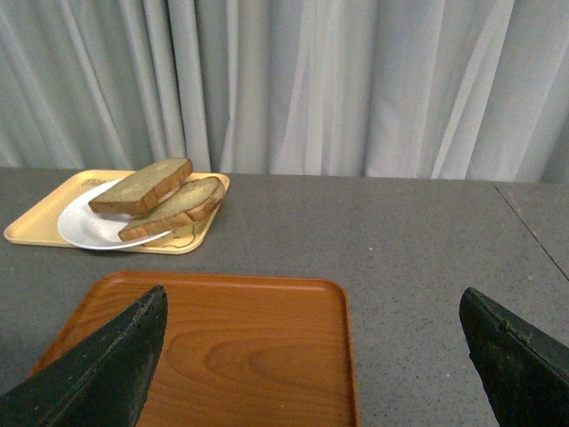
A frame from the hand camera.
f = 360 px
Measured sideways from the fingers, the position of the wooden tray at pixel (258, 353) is 3.5 cm left.
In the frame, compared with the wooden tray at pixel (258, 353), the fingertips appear higher.
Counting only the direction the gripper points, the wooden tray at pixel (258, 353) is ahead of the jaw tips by 16.4 cm.
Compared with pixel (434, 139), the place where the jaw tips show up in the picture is lower.
